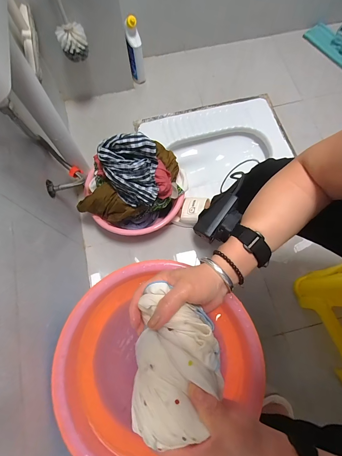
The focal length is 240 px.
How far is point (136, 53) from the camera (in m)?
0.854
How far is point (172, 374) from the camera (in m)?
0.244
